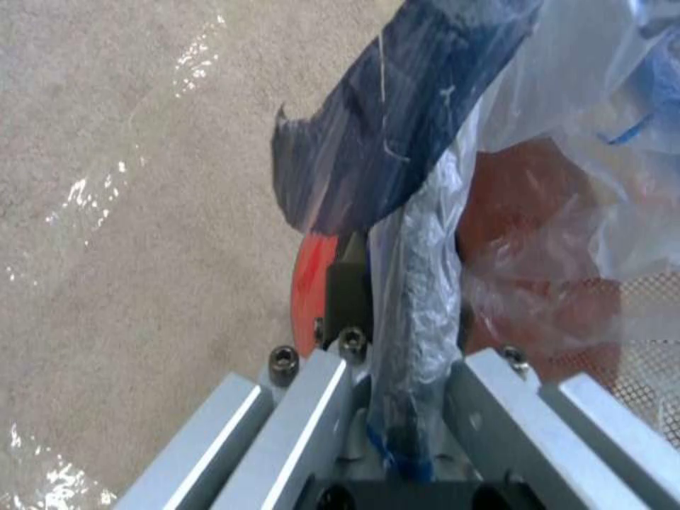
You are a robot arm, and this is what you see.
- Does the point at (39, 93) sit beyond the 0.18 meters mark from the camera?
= Yes.
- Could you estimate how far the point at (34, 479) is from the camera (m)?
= 0.306
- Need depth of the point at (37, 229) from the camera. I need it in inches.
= 13.6
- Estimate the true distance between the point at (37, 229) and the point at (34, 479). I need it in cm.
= 17.7
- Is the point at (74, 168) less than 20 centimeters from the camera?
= No.
